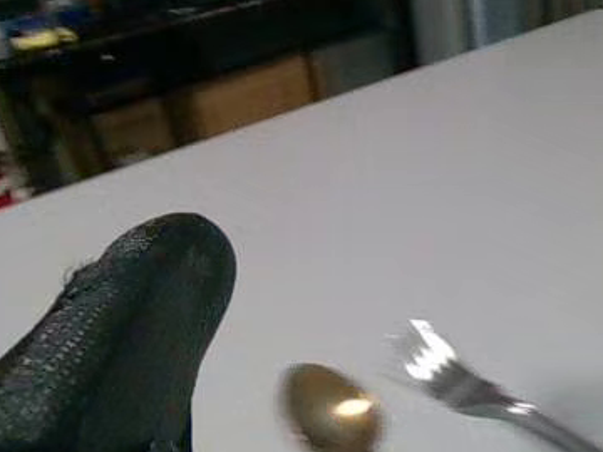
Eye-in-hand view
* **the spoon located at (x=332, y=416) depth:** 297 millimetres
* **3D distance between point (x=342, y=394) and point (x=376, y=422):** 20 millimetres
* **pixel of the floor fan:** not in view
